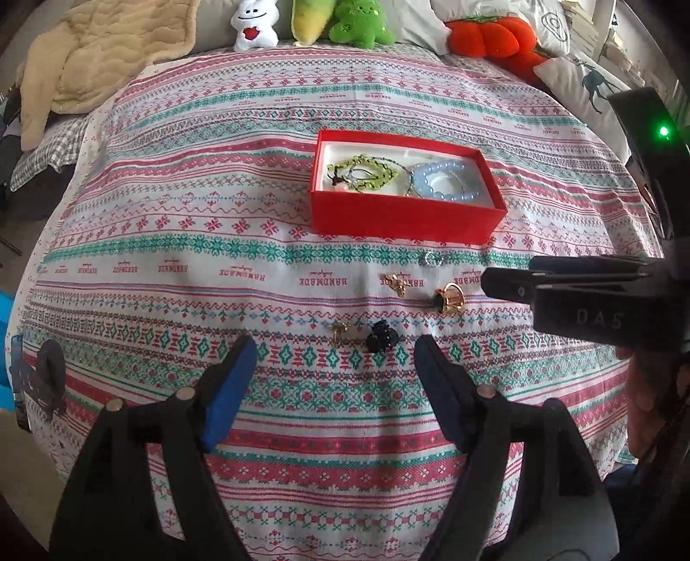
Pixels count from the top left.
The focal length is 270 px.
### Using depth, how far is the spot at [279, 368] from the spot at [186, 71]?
approximately 561 mm

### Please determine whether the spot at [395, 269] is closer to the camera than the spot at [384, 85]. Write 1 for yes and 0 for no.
1

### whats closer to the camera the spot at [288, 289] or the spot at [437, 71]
the spot at [288, 289]

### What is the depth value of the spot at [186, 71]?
approximately 355 mm

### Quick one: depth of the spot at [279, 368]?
approximately 180 mm

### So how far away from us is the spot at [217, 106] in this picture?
approximately 346 mm

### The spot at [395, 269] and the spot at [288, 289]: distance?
approximately 94 mm

